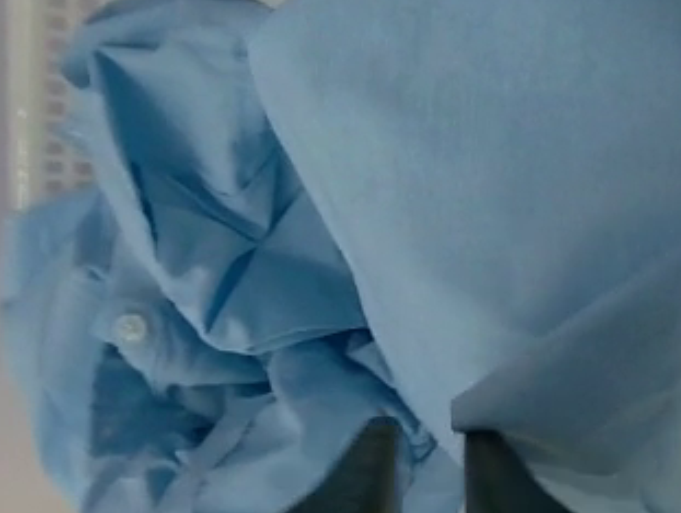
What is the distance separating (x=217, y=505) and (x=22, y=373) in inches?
8.34

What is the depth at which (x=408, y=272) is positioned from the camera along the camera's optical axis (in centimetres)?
18.1

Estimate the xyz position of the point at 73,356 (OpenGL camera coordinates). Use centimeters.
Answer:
(-12.3, -4.7, -41.2)

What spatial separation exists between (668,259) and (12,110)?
386mm

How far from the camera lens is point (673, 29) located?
0.151m

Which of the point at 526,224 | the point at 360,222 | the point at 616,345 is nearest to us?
the point at 616,345

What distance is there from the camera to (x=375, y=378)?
0.299m

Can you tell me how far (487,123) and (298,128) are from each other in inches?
1.89

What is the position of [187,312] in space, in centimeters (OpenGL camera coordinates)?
(-5.1, -1.9, -29.4)

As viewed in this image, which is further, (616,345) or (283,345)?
(283,345)

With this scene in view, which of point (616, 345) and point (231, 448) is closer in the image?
point (616, 345)

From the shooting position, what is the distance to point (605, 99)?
156mm

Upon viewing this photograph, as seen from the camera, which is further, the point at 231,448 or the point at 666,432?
the point at 231,448

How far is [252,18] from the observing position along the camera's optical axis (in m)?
0.268

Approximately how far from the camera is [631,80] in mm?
153

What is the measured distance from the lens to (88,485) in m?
0.336

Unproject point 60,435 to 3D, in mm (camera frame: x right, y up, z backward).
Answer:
(-137, -89, -433)

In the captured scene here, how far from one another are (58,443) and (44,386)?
0.029 meters

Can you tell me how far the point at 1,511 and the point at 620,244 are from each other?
1.883 feet

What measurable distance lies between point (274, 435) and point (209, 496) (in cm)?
2.9

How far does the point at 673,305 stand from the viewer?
14.3 centimetres

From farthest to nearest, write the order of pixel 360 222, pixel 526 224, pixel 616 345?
pixel 360 222, pixel 526 224, pixel 616 345

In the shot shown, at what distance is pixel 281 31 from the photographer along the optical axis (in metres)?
0.196
